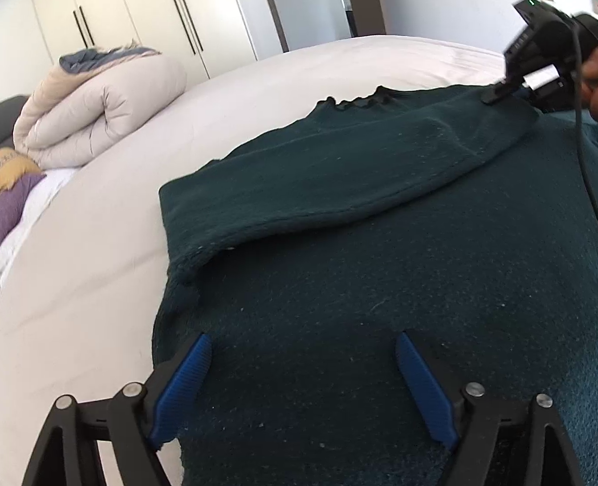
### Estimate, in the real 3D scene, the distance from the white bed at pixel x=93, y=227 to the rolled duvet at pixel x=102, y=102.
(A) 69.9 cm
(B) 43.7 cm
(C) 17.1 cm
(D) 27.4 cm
(A) 69.9 cm

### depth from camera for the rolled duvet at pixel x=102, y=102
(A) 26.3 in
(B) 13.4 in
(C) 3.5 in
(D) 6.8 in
(A) 26.3 in

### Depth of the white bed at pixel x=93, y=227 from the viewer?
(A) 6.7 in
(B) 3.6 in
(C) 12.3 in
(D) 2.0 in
(C) 12.3 in

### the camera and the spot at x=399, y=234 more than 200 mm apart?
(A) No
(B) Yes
(A) No

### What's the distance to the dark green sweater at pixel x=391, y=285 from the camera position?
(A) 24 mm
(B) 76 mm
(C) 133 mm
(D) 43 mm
(C) 133 mm

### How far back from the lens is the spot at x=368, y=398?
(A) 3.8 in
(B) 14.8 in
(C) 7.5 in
(A) 3.8 in

